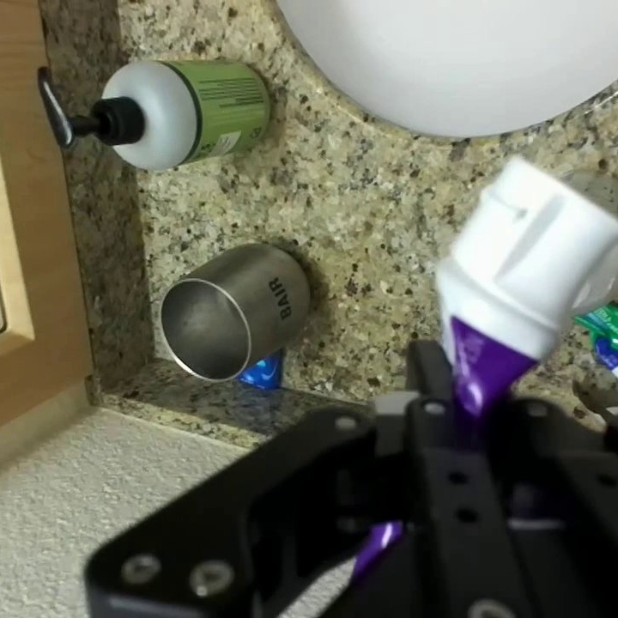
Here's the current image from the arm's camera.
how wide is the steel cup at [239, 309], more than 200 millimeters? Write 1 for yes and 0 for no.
0
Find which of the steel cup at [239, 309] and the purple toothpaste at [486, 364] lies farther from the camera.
steel cup
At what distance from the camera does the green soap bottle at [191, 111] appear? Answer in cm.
39.3
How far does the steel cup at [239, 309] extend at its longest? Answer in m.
0.121
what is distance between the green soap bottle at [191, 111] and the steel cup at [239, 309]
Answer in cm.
13.0
